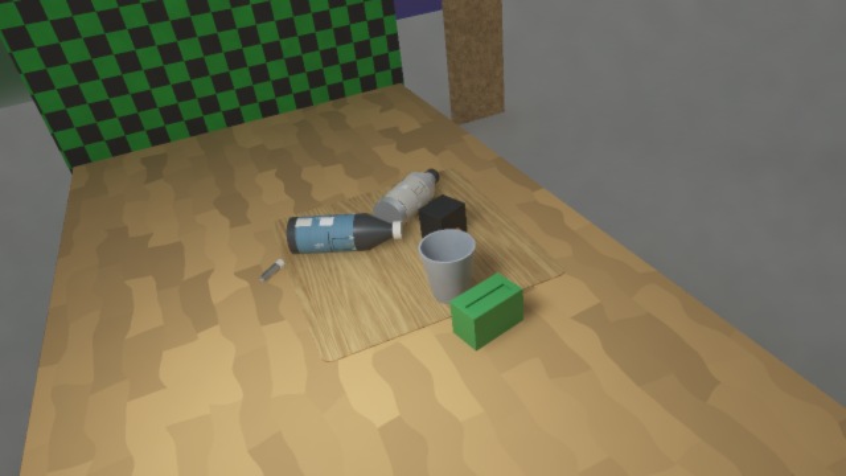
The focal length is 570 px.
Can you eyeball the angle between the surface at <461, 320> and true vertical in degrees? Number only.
1
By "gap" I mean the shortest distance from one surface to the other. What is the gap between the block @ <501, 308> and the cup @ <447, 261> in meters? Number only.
0.03
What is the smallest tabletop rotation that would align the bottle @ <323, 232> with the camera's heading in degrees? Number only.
82
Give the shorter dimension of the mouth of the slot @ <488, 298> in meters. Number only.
0.02
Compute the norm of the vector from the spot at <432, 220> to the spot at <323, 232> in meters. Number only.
0.18
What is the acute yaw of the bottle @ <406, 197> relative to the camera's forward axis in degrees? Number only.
35
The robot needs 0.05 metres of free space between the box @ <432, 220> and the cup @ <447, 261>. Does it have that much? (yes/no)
yes
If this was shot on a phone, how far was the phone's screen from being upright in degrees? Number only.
35
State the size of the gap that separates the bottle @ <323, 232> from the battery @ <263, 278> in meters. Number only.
0.02
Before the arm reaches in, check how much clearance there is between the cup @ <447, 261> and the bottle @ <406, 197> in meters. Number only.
0.14
